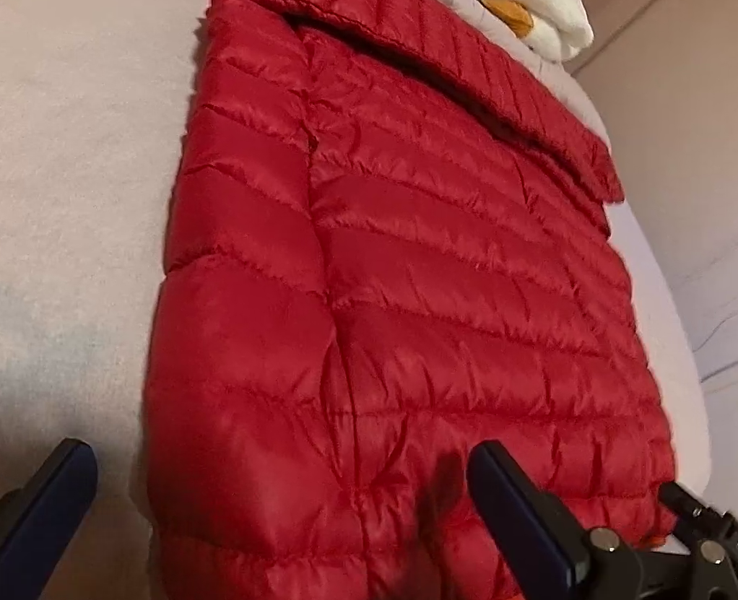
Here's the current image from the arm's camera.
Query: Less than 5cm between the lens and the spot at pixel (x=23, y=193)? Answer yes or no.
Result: no
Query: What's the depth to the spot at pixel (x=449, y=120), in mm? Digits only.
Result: 261
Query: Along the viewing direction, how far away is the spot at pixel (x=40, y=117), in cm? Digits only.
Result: 11.4
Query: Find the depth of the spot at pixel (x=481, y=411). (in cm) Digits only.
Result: 13.7
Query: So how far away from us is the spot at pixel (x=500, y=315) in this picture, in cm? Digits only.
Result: 17.1
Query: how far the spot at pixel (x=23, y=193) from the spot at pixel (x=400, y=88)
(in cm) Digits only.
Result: 21.9
